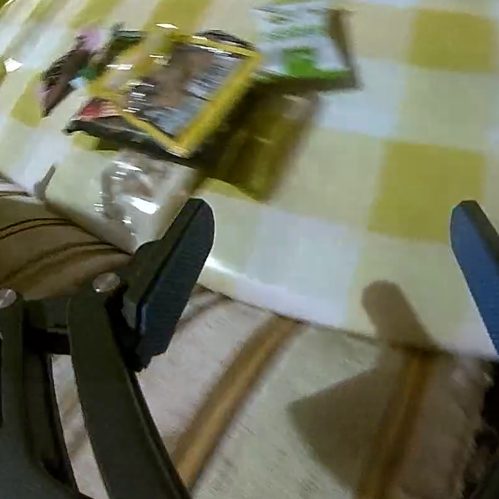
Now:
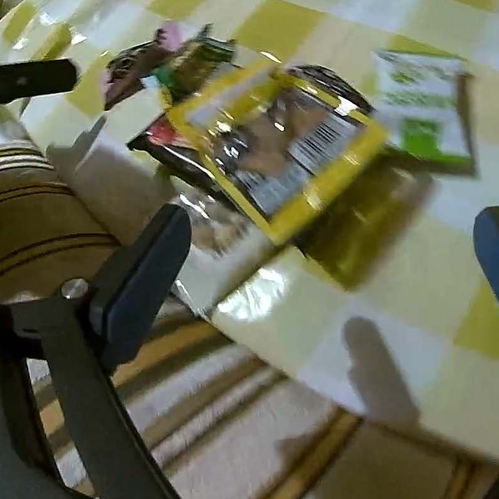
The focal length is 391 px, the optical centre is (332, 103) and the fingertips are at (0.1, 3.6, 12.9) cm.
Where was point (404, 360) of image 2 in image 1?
[325, 255]
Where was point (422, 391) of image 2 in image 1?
[347, 277]
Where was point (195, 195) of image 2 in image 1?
[125, 155]
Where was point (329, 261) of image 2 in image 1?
[244, 183]
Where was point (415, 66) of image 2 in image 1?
[289, 10]
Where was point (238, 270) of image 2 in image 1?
[168, 207]
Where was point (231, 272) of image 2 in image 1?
[163, 210]
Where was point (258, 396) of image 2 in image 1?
[197, 314]
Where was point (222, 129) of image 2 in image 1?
[132, 84]
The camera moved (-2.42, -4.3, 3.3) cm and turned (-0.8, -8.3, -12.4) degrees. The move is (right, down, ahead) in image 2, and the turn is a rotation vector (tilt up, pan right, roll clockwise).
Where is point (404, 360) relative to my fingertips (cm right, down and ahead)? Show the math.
Same point in image 1: (325, 255)
Lens distortion: too large to triangulate
Estimated depth: about 14.2 cm
Right of the camera: about 3.2 cm
Down from the camera: about 11.3 cm
From the fingertips = (right, down, depth) - fingertips = (3.2, 11.3, 14.2) - (0.1, 3.6, 12.9) = (3.1, 7.7, 1.3) cm
Would closing now pinch that exact spot? no
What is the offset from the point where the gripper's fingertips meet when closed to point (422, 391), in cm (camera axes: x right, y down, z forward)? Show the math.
Same point in image 1: (347, 277)
Lens distortion: too large to triangulate
Estimated depth: about 13.2 cm
Right of the camera: about 3.9 cm
Down from the camera: about 12.5 cm
From the fingertips = (right, down, depth) - fingertips = (3.9, 12.5, 13.2) - (0.1, 3.6, 12.9) = (3.8, 8.9, 0.3) cm
Would closing now pinch that exact spot? no
